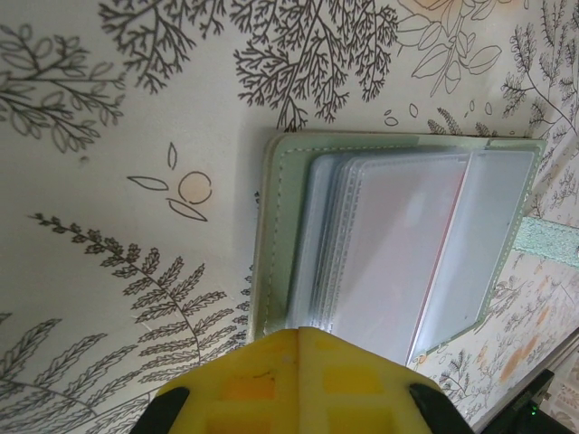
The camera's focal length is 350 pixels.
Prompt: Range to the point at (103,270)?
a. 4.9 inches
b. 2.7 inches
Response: b

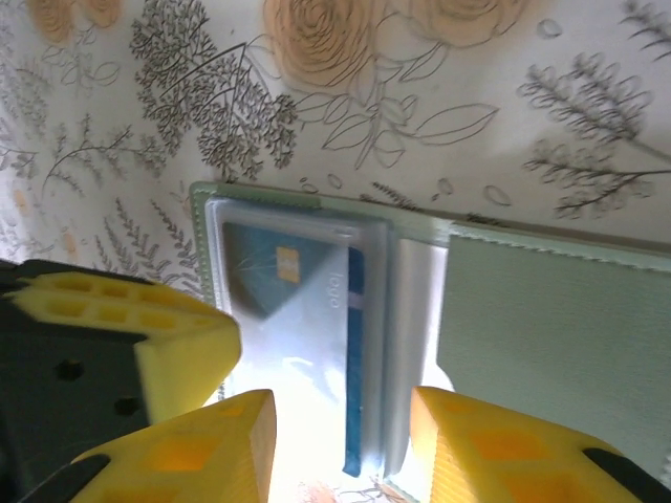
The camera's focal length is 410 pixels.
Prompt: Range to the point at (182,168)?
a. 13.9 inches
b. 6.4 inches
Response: b

